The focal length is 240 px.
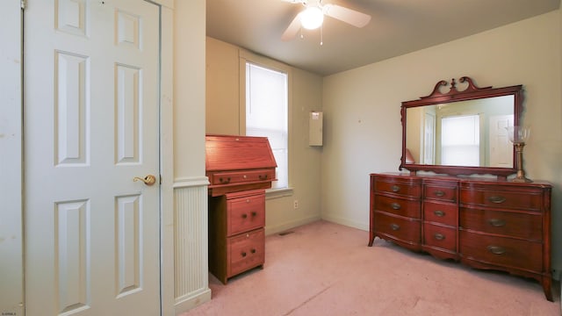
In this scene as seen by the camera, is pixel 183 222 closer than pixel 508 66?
Yes

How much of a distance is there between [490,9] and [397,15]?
2.58 ft

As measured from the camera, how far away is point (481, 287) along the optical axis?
6.75 ft

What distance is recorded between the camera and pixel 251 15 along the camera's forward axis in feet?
7.40

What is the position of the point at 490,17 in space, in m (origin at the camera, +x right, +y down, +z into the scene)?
(1.96, -1.32, 2.28)

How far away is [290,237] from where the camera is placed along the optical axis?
10.7ft

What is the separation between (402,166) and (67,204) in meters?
3.30

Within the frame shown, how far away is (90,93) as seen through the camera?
1.37 metres

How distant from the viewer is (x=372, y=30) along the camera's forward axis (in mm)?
2508

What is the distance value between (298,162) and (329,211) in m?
1.01

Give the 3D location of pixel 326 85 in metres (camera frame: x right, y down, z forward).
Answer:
(0.75, -1.20, 4.04)

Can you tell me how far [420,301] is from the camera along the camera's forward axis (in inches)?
73.4

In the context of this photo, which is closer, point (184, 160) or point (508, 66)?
point (184, 160)

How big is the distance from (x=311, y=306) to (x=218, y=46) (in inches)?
108

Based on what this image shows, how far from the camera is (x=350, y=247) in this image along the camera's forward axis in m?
2.93

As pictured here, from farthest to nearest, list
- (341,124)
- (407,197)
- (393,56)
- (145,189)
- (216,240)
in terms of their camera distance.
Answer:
(341,124) > (393,56) > (407,197) > (216,240) > (145,189)

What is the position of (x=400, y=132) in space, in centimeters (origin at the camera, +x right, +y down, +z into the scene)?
(159, -34, 323)

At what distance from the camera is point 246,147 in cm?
231

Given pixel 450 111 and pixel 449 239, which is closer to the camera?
pixel 449 239

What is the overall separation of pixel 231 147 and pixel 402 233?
6.84 ft

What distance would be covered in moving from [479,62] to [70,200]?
3.74 m

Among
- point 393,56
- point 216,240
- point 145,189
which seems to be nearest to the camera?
point 145,189

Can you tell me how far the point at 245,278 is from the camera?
2199 millimetres
